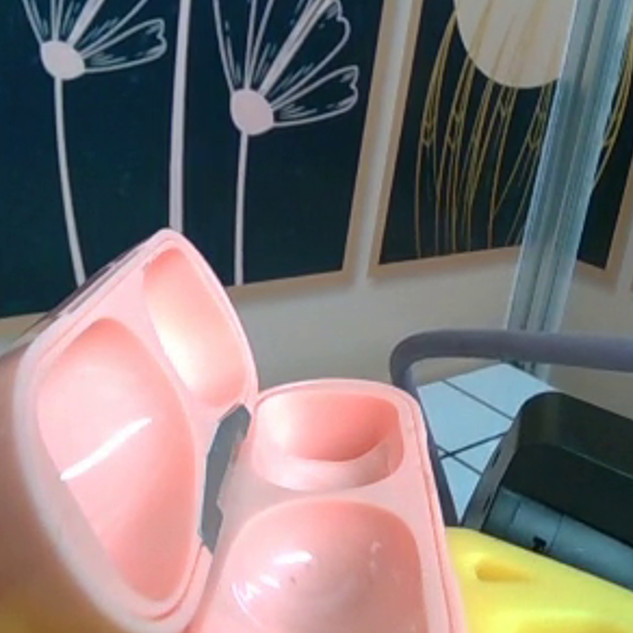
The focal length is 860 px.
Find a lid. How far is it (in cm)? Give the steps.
Location: (96, 467)
Opposite edges: (11, 350), (204, 572)
Apparent size = sqrt((204 - 11)^2 + (572 - 350)^2) = 294 px
True size ≈ 2.4 cm
Depth = focal length * true size / apparent size = 860 * 2.4 / 294 = 7.0 cm
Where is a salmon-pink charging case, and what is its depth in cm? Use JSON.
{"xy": [122, 499], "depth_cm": 6.9}
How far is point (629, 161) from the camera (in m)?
0.836
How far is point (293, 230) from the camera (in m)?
0.683
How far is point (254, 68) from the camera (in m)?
0.611
